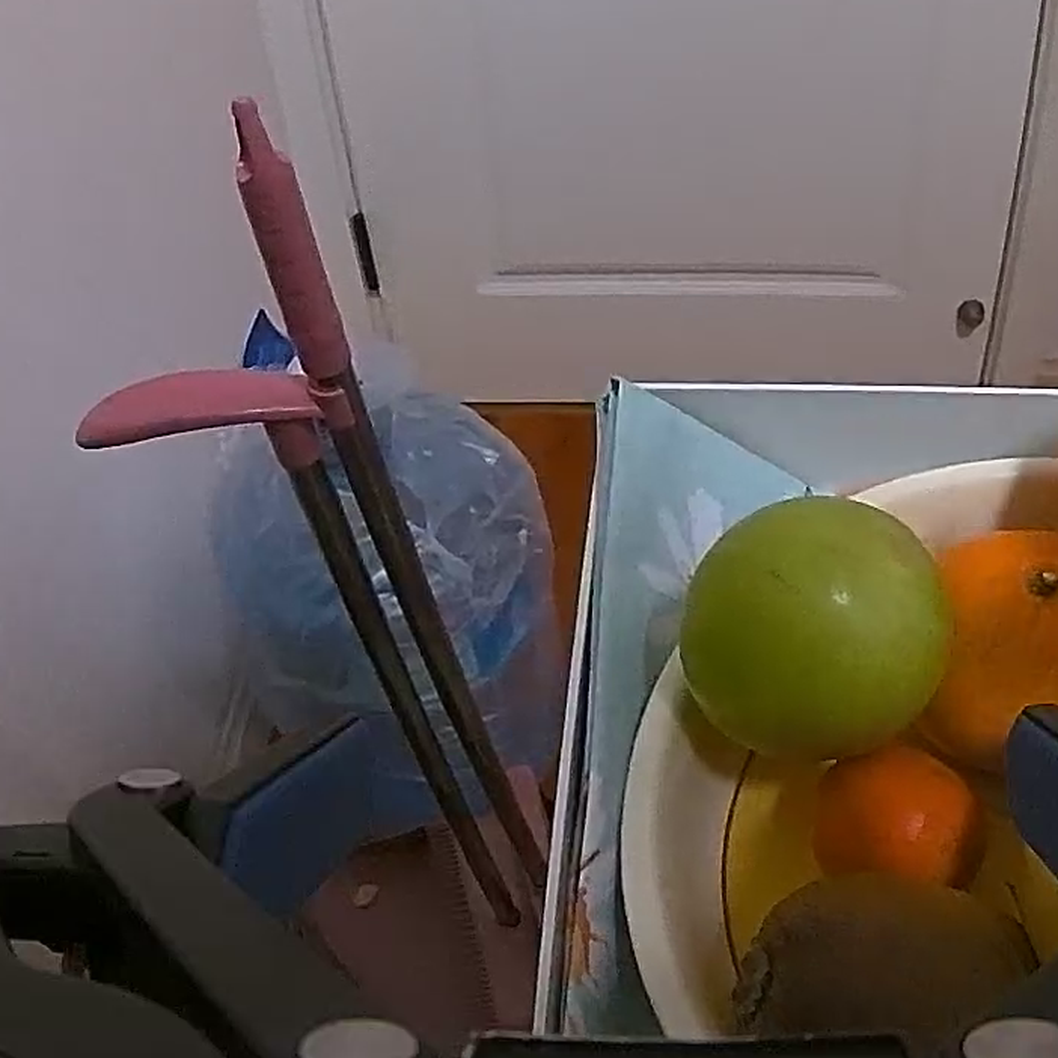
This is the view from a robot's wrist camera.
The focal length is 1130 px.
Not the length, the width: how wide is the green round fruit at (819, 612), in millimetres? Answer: About 50 millimetres across.
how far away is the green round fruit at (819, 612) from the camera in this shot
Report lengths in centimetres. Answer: Estimated at 19.9 centimetres.
